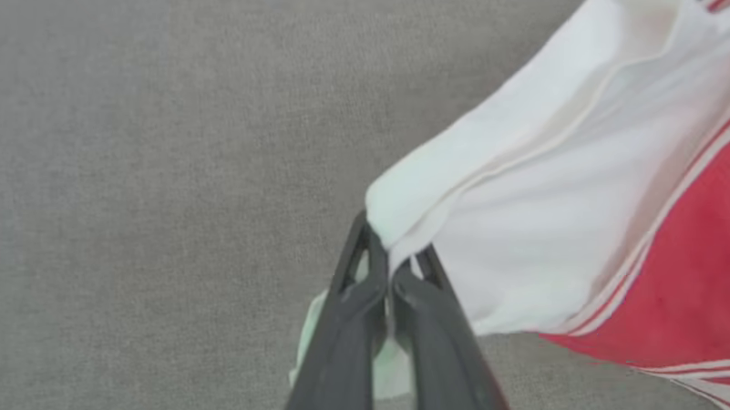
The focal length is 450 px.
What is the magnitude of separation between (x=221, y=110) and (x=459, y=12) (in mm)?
190

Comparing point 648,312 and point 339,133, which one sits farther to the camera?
point 339,133

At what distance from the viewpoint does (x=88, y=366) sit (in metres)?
0.27

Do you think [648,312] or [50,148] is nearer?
[648,312]

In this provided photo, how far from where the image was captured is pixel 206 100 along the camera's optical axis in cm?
31.7

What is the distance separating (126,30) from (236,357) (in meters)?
0.25

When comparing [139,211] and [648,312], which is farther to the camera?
[139,211]

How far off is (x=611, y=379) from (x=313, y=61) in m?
0.27

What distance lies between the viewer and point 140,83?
324mm

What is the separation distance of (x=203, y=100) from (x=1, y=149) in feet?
0.44

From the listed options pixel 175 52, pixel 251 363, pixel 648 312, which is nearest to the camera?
pixel 648 312

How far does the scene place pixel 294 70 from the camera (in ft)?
1.04

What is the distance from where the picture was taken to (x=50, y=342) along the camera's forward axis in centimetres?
28.1

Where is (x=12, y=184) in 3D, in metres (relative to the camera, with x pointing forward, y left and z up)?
(0.307, 0.234, 0.014)

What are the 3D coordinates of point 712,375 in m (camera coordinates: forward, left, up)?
(0.226, -0.177, -0.088)

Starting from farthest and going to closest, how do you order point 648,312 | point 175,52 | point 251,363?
point 175,52, point 251,363, point 648,312

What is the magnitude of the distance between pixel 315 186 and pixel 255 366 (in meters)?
0.11

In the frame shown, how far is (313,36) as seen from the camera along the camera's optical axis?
12.82 inches

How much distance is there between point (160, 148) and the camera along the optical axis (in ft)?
1.01

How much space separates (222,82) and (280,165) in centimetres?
8.1

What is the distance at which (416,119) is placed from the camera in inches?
11.67

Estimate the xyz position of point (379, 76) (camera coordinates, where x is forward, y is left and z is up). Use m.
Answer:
(0.311, -0.010, 0.091)

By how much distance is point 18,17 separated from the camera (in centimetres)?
32.5
